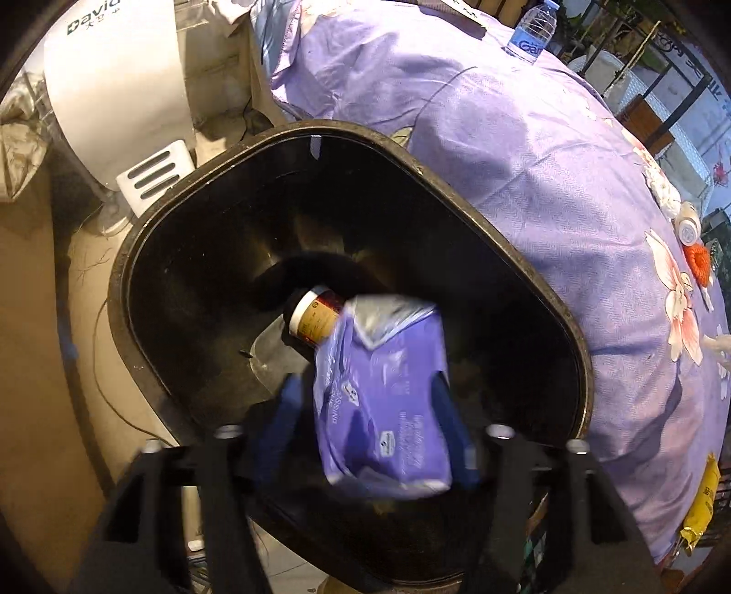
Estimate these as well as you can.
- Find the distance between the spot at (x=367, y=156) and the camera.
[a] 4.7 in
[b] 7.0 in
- b
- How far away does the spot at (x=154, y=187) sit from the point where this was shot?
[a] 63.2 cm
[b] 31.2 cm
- a
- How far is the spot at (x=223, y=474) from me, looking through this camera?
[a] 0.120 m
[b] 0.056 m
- b
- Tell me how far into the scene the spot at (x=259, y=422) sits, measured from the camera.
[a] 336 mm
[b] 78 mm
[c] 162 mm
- b
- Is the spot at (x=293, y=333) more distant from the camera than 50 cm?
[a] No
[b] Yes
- a
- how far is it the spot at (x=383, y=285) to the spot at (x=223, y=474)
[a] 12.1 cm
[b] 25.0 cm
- b
